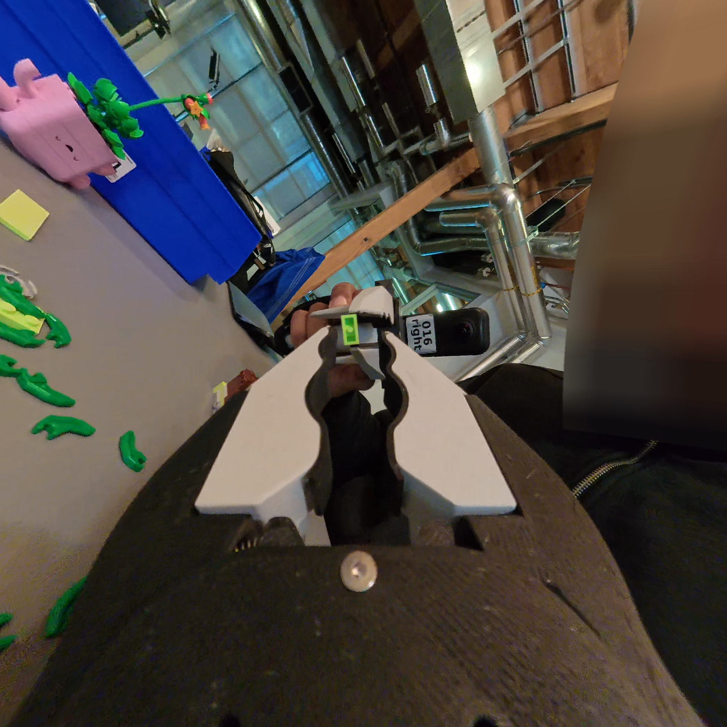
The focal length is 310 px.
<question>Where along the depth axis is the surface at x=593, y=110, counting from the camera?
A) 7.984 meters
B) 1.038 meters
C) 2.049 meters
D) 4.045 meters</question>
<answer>C)</answer>
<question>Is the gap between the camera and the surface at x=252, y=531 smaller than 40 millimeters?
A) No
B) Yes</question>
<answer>A)</answer>
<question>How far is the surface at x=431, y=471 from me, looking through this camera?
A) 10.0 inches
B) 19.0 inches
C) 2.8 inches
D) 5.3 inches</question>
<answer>C)</answer>
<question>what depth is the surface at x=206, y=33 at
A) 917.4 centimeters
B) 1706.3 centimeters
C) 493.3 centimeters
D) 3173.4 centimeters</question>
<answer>C)</answer>
